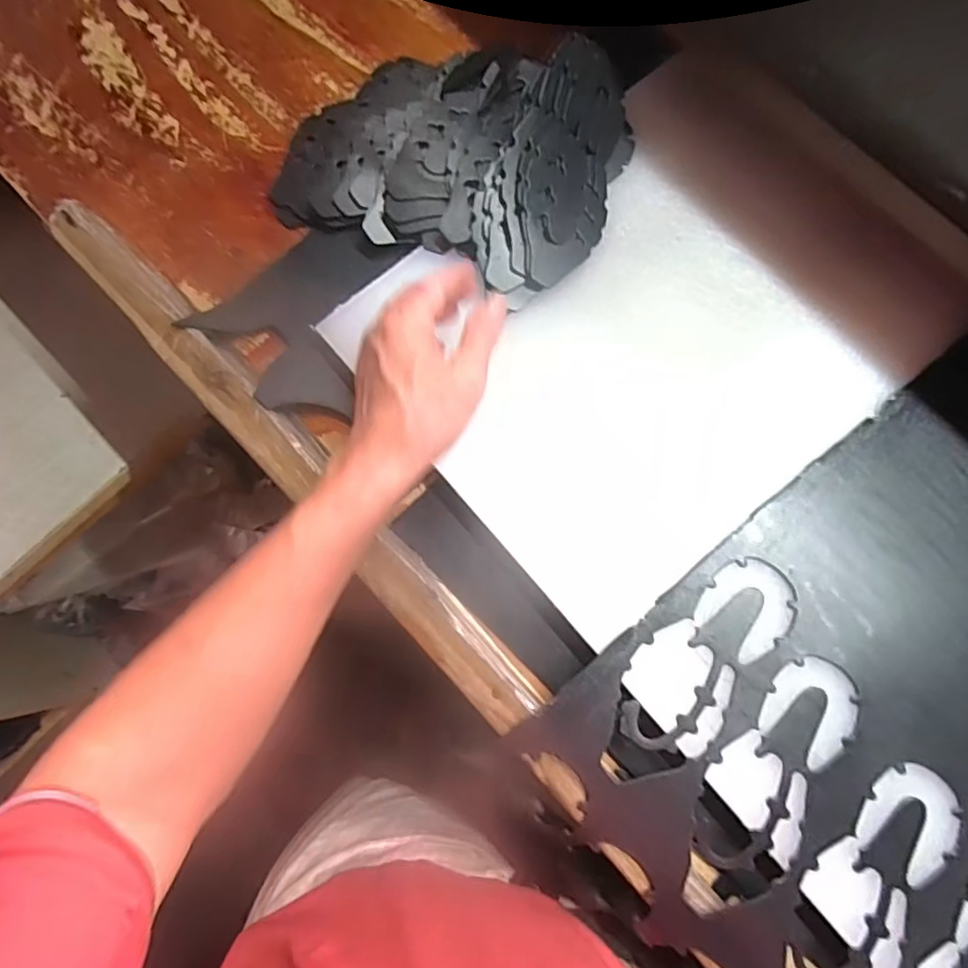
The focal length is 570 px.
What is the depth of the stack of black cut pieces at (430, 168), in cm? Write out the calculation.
Endpoints: (282, 166), (625, 166)
Real size ≈ 26.4 cm
Size in the image = 625 - 282 = 343 px
Depth = focal length * real size / size in the image = 570 * 26.4 / 343 = 43.9 cm
